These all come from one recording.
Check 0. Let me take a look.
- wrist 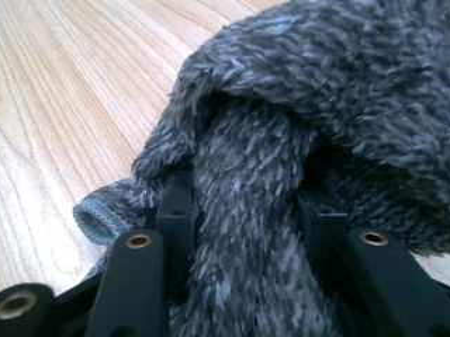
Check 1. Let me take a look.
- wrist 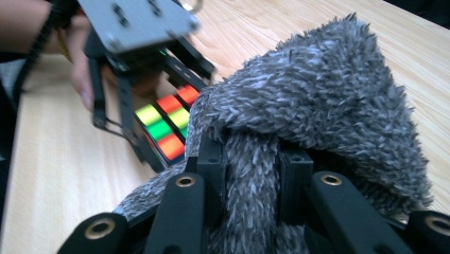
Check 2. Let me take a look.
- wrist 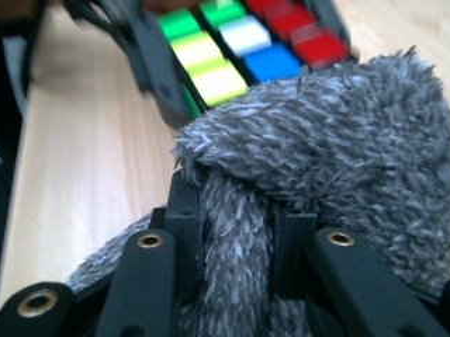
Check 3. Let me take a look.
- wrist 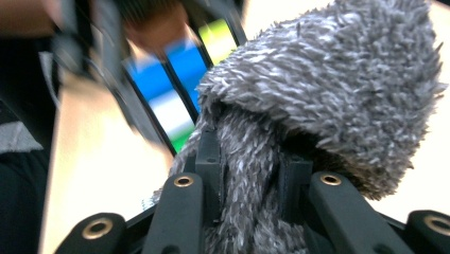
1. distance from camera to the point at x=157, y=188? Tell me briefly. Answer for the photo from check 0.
About 0.089 m.
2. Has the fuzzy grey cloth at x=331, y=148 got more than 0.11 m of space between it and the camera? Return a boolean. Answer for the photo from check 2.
False
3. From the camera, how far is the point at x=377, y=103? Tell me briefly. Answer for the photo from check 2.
0.078 m from the camera.
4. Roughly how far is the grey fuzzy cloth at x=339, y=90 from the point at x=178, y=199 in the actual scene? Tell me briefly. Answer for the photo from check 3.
I get 0.056 m.
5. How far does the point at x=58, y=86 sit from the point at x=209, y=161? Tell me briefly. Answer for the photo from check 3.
About 0.293 m.
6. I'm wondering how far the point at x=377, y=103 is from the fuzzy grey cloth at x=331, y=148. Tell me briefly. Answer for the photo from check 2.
Looks like 0.016 m.
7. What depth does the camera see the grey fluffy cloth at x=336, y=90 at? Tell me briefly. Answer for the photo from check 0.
0.070 m.
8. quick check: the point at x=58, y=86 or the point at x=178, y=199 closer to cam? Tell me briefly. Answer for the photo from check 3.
The point at x=178, y=199 is closer.
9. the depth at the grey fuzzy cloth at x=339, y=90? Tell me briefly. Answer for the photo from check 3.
The depth is 0.068 m.
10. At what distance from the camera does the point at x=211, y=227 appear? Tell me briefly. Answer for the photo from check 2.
About 0.077 m.
